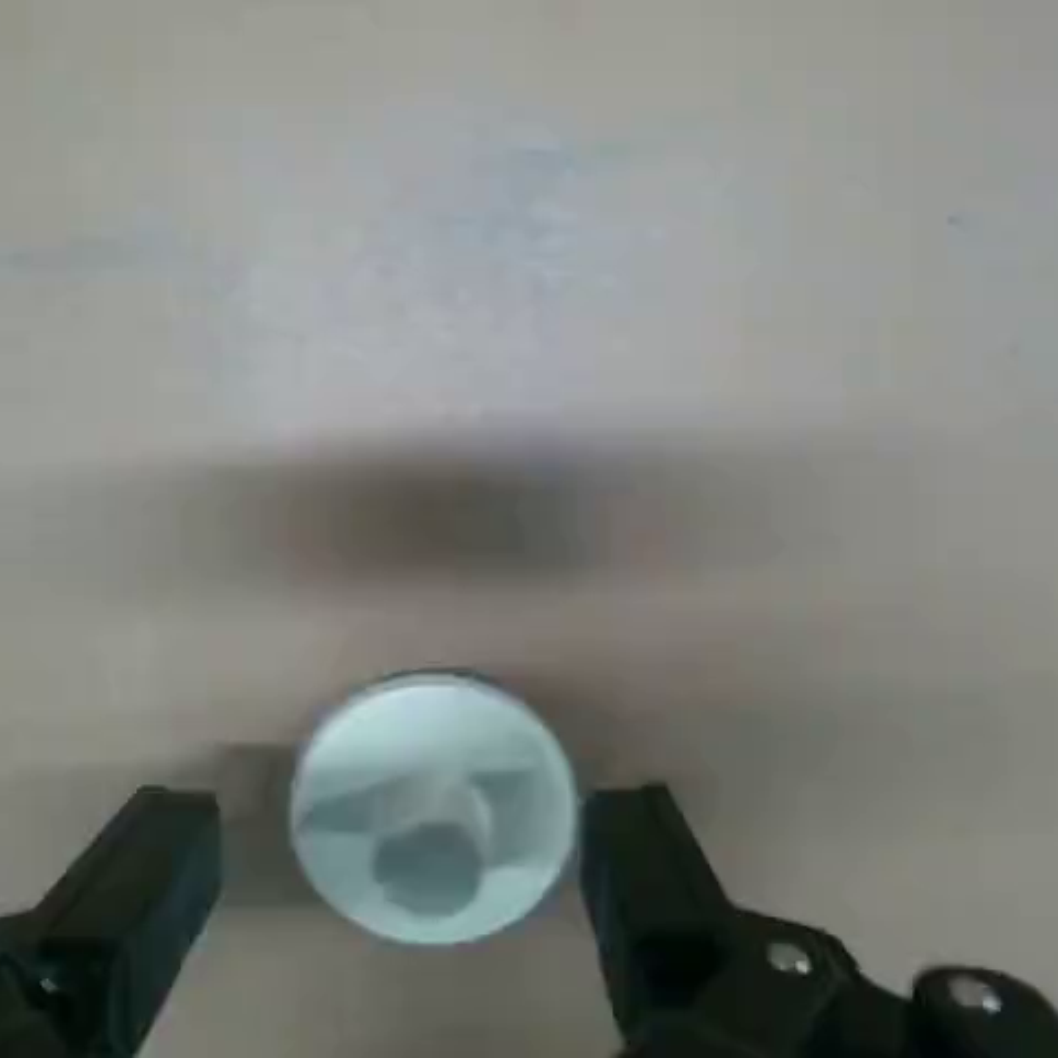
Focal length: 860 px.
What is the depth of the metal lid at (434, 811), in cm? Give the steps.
True size ≈ 5.9 cm
Edges: (434, 673), (434, 944)
Size in pixels = 944 - 673 = 271 px
Depth = focal length × true size / size in pixels = 860 × 5.9 / 271 = 18.7 cm
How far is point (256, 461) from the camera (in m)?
0.177
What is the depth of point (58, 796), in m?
0.188
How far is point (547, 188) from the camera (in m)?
0.169
